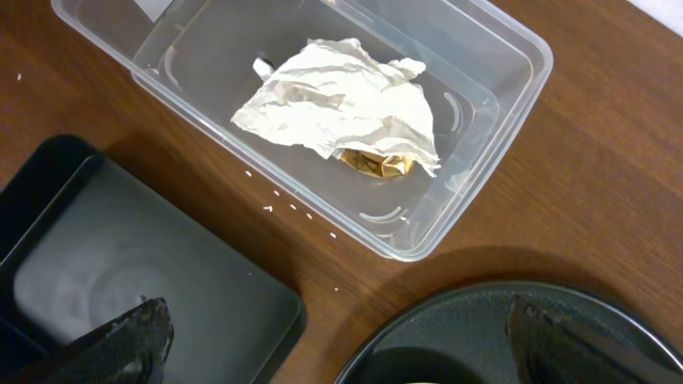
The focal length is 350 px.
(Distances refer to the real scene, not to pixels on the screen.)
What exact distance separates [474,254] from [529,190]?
84 millimetres

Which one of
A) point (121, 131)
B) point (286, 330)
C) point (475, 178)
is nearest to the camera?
point (475, 178)

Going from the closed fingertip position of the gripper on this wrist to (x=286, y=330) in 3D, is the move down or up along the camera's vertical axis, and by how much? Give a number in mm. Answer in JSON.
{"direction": "down", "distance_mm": 90}

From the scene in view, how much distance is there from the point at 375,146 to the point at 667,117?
311 mm

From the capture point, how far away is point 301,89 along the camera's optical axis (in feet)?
0.958

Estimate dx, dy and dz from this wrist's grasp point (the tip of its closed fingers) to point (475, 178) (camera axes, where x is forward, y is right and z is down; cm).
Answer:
(13.6, 8.9, -4.3)

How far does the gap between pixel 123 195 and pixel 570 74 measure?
460 mm

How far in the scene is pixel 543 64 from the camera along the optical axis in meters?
0.239

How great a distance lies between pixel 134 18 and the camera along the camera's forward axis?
349mm

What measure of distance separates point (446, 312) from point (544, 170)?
0.555ft

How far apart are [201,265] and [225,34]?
0.231 meters

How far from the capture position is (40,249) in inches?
12.50

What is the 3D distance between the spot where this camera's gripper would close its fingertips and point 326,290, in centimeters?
23.2

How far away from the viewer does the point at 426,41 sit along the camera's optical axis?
1.110ft

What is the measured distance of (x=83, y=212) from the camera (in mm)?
323

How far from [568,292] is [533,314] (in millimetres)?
289

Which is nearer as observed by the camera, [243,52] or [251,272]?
[251,272]

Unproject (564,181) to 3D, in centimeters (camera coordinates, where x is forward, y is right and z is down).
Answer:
(33.8, 21.7, -1.1)

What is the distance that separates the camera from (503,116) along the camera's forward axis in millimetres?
324

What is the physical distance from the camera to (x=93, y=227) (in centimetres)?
32.1

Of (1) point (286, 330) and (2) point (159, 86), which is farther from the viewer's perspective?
(2) point (159, 86)

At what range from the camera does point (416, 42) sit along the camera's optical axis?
345mm

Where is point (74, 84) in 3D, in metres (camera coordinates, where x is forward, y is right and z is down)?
(0.343, -0.269, -0.108)

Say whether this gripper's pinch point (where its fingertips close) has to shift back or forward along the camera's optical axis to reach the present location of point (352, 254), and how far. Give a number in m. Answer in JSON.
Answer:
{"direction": "forward", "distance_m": 0.229}

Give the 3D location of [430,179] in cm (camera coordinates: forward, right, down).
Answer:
(33.0, 8.3, -1.3)

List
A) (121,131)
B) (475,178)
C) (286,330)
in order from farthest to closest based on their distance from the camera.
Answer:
(121,131), (286,330), (475,178)
